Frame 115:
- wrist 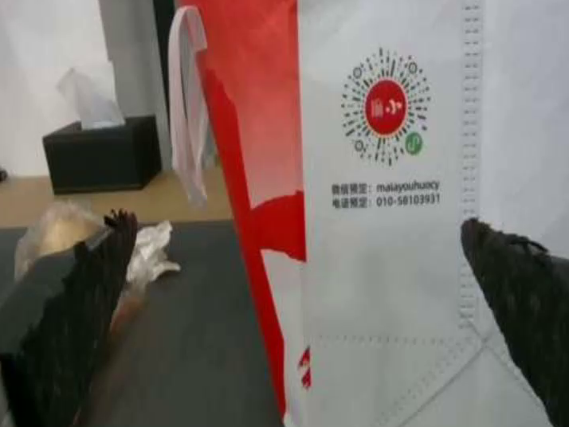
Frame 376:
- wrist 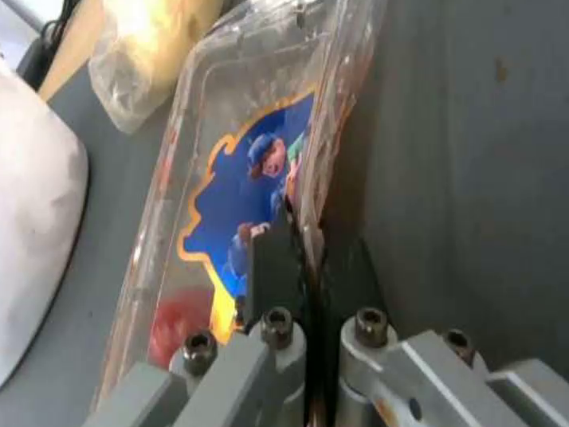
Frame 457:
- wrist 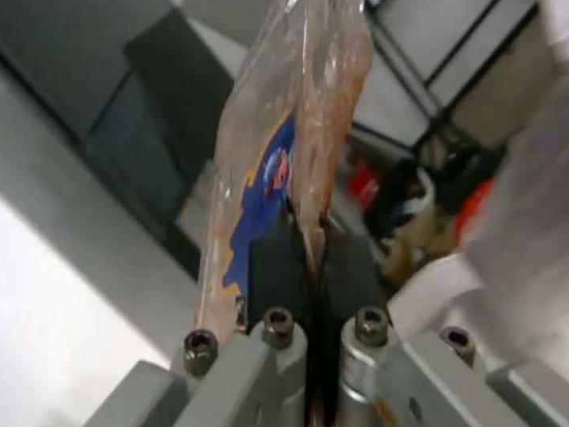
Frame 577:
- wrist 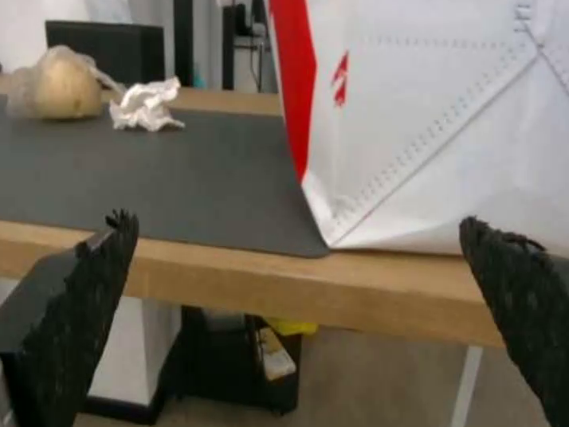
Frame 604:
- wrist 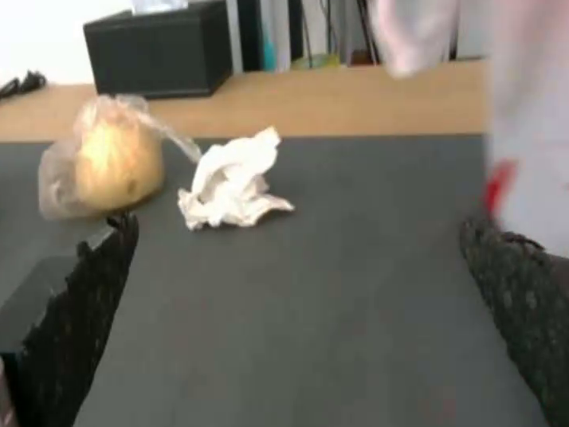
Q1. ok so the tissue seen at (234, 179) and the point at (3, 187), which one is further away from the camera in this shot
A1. the point at (3, 187)

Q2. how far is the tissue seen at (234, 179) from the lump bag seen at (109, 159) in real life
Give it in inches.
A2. 4.5 in

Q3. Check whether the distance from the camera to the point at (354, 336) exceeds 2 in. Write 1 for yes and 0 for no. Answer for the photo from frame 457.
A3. 1

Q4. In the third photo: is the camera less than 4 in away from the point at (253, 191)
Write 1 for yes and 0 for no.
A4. 0

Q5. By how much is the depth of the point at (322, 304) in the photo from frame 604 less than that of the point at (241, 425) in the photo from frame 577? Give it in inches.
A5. 36.4 in

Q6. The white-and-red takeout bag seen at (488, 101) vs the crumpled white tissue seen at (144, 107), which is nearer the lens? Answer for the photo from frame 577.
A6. the white-and-red takeout bag

